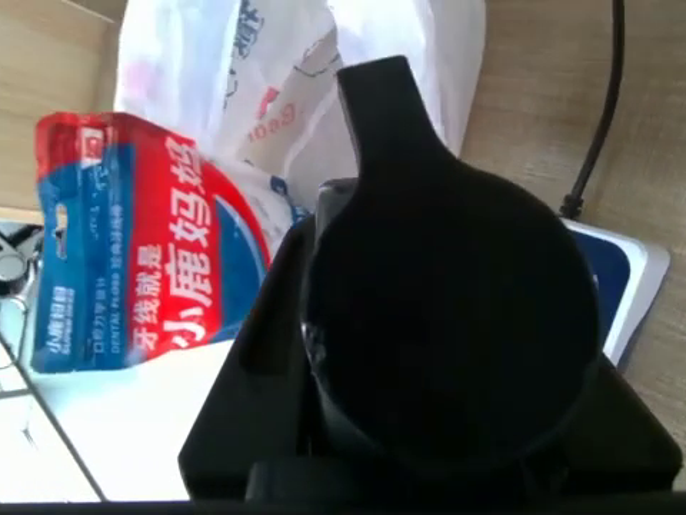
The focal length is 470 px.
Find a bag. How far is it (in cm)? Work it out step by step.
Position in the image: (167, 222)
Edge pixels: (164, 354), (169, 132)
Apparent span = sqrt((169 - 164)^2 + (354 - 132)^2) = 222 px
True span ≈ 13.6 cm
Depth = focal length * true span / apparent span = 470 * 13.6 / 222 = 28.8 cm
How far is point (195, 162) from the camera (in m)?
0.31
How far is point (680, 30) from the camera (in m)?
0.22
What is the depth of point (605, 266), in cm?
18.2
